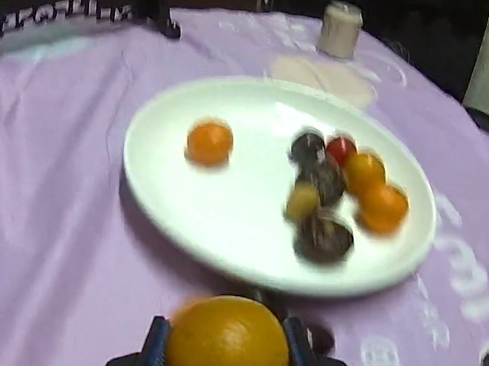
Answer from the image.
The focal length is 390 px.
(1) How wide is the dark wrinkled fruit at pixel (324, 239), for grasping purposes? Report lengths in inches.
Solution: 1.4 inches
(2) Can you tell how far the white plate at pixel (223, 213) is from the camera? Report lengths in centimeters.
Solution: 28.0 centimeters
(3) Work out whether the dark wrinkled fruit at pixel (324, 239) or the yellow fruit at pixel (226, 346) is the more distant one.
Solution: the dark wrinkled fruit
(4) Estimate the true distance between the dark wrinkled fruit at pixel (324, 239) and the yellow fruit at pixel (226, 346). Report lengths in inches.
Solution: 6.6 inches
